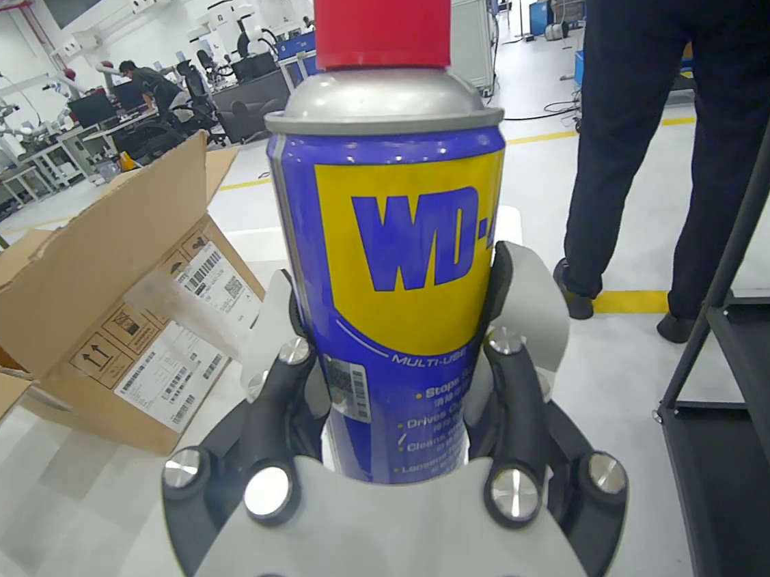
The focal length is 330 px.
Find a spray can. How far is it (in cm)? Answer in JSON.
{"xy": [385, 153], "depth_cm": 6.8}
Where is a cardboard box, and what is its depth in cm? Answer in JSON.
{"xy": [108, 368], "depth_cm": 28.6}
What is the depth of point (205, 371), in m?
0.383
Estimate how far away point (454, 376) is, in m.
0.100
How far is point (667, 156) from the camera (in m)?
1.569
